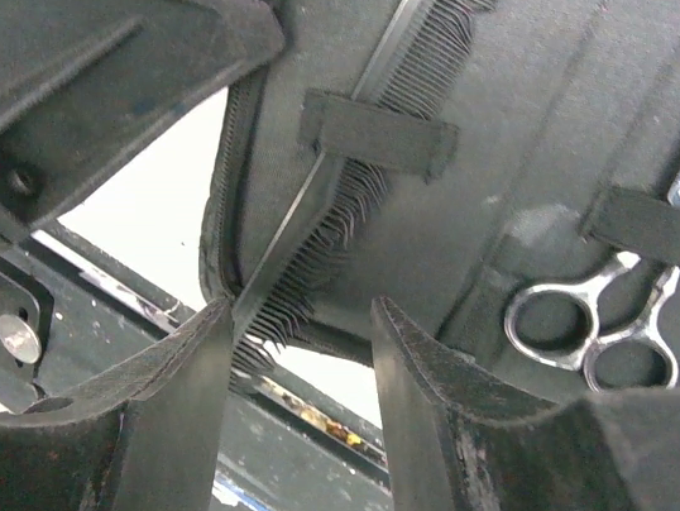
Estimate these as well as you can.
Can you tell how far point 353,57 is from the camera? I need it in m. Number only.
0.139
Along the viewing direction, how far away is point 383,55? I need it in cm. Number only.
13.5
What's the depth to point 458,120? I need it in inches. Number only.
5.7
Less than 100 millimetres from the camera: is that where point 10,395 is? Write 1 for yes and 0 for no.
0
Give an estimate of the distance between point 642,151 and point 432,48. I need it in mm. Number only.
63
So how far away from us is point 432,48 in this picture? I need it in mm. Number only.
135
